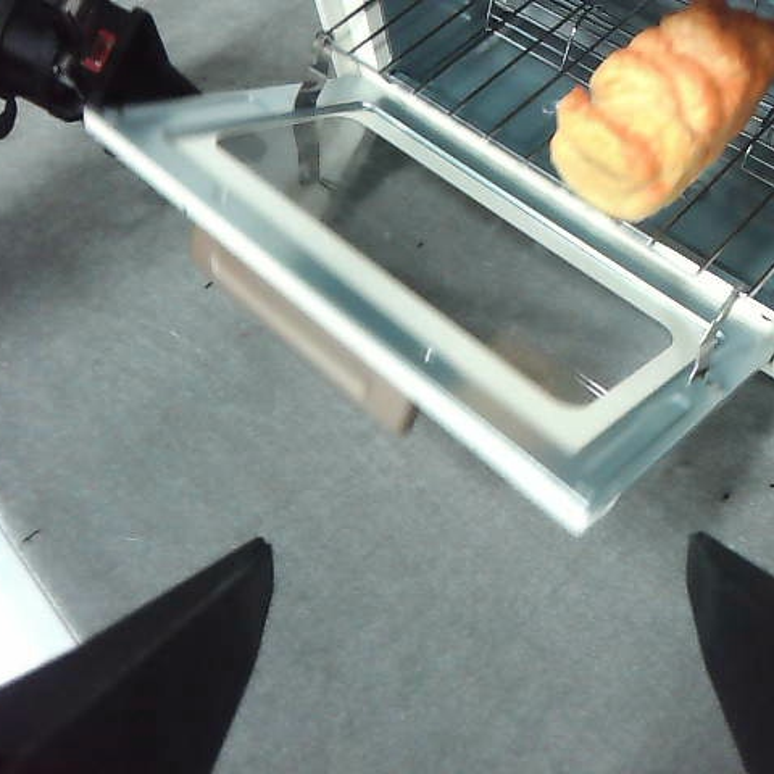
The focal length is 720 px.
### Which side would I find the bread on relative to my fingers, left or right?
right

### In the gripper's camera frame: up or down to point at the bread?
up

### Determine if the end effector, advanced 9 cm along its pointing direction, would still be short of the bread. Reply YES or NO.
YES

